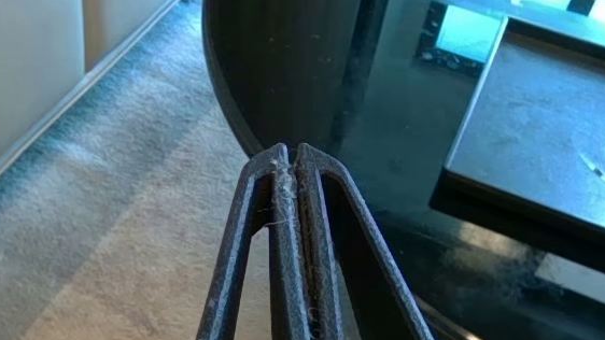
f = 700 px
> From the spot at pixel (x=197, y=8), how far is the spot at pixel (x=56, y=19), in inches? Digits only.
22.3
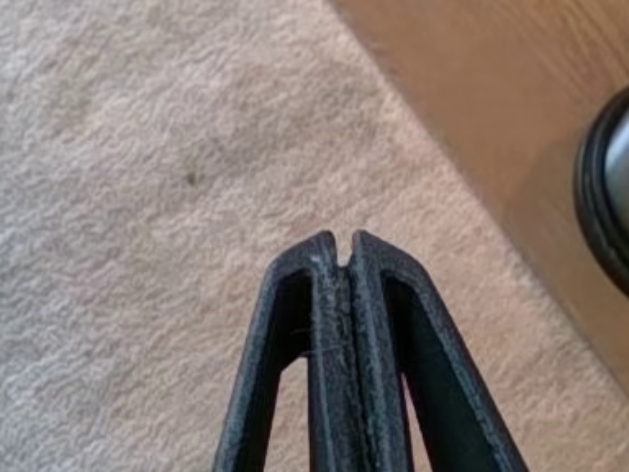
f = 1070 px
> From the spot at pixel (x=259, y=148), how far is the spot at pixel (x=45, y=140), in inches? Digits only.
6.6
